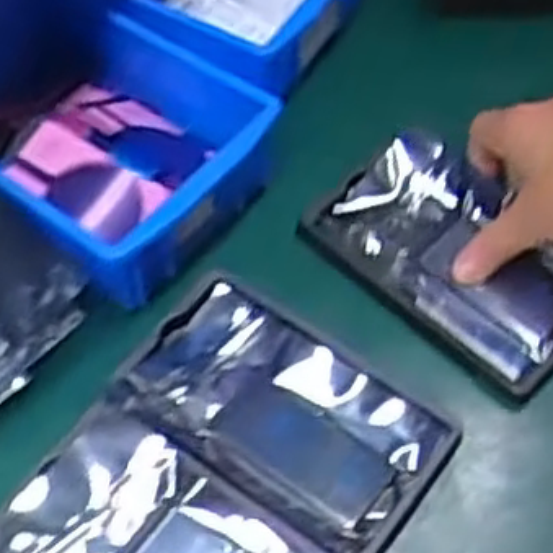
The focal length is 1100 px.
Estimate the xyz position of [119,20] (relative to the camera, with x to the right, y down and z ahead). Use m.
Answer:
(-0.092, -0.150, 0.643)

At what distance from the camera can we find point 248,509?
0.522 meters

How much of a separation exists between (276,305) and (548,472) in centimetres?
16.4

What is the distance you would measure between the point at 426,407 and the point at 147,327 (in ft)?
0.510

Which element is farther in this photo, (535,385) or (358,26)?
(358,26)

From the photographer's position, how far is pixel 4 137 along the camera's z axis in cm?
62.3

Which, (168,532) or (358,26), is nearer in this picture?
(168,532)

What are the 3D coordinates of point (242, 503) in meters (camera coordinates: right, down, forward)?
(-0.016, 0.108, 0.524)

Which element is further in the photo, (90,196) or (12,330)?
(90,196)

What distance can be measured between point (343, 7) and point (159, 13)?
11.8 cm

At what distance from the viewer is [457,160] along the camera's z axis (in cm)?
63.2

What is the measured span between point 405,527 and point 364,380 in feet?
0.251

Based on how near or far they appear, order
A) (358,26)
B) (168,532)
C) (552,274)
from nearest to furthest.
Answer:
(168,532) < (552,274) < (358,26)

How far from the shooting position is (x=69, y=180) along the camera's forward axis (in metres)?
0.611

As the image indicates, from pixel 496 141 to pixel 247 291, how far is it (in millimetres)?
158

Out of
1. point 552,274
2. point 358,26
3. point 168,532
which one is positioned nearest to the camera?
point 168,532

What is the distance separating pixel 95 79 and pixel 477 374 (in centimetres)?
29.8

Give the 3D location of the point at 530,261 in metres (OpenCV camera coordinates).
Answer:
(0.138, -0.008, 0.590)

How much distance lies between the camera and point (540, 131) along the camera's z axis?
0.556 meters

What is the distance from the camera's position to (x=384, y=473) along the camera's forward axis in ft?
1.767

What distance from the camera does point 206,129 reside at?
642mm

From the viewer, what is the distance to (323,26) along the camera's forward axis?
652mm

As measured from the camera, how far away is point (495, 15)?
70.8 centimetres
